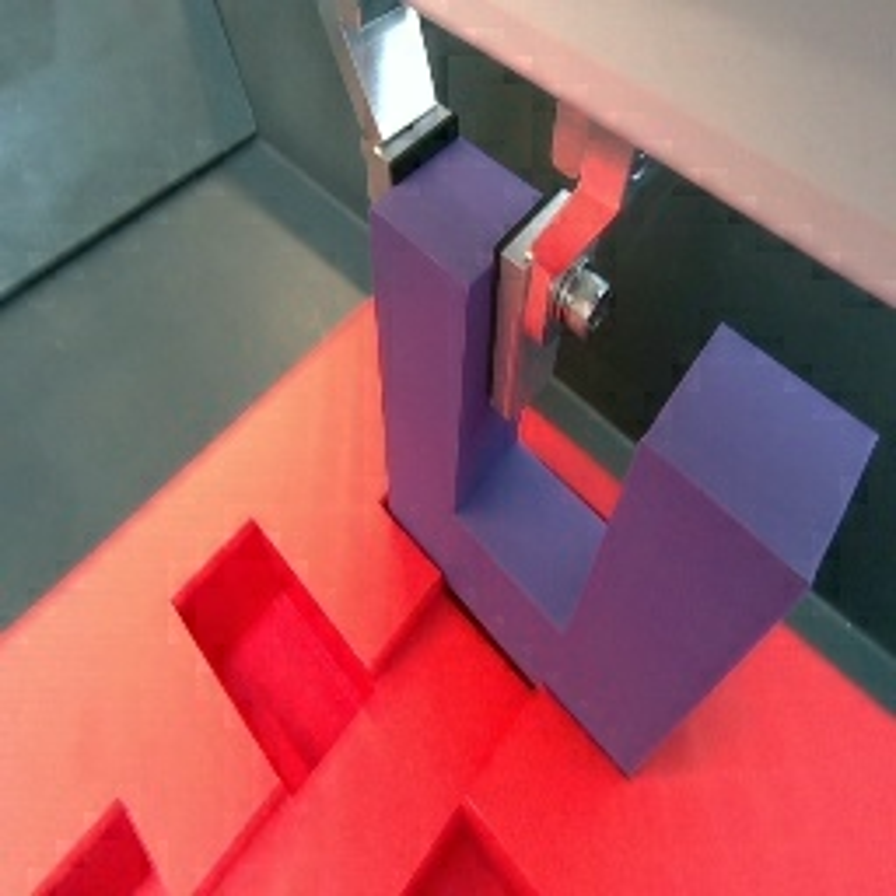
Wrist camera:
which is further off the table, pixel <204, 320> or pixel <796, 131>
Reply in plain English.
It's pixel <796, 131>.
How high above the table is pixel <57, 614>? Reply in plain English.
It's 5.3 cm up.
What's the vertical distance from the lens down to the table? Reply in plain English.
It's 22.0 cm up.
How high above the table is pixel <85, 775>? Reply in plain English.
Its height is 5.3 cm.
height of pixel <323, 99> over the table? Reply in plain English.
Its height is 4.5 cm.
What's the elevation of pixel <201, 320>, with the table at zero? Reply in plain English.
It's 0.0 cm up.
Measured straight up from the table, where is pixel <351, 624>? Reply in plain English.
It's 5.2 cm up.
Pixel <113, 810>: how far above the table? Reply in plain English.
Its height is 5.2 cm.
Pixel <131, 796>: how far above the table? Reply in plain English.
It's 5.3 cm up.
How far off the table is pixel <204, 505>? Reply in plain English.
Its height is 5.2 cm.
